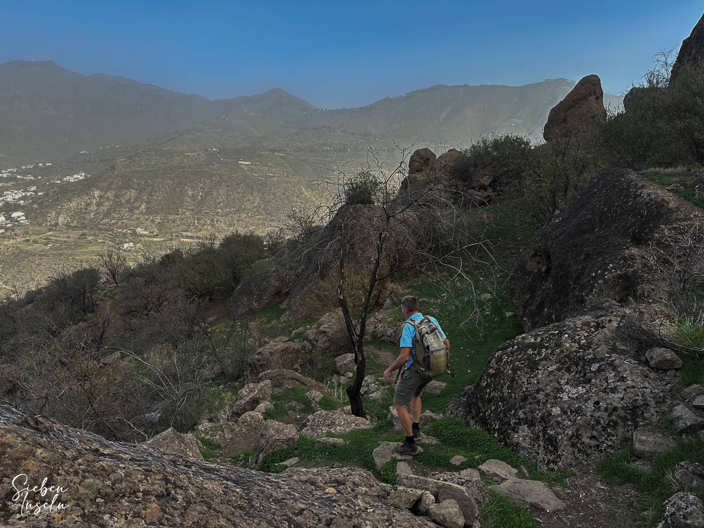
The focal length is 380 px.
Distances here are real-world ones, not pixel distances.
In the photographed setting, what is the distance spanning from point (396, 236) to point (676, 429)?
6.54 metres

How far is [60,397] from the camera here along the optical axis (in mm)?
6578

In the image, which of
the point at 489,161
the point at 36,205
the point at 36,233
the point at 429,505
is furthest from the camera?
the point at 36,205

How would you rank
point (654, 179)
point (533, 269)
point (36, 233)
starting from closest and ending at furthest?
point (654, 179) < point (533, 269) < point (36, 233)

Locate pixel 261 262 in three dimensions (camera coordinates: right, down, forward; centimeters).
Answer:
(-555, -9, 2322)

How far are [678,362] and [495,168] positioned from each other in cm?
1978

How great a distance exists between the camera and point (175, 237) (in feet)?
212

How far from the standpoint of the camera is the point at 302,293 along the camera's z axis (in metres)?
15.7

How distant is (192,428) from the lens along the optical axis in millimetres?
7469

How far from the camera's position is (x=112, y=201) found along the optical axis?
76562 mm

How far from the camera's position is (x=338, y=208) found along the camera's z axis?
7828 mm

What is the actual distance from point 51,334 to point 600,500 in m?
22.5

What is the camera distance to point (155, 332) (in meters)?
16.4

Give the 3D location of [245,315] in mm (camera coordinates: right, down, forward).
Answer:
(-5238, 2542, 18656)

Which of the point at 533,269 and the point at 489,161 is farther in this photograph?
the point at 489,161

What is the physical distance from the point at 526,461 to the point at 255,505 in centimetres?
325

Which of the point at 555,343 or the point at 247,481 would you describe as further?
the point at 555,343

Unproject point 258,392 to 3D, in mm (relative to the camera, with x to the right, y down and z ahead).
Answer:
(-1921, 2634, 7828)

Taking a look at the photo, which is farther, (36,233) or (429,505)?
(36,233)

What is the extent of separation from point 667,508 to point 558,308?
17.6 ft

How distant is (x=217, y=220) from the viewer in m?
71.6

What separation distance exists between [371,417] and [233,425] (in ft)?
8.16

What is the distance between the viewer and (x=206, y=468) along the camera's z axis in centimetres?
225
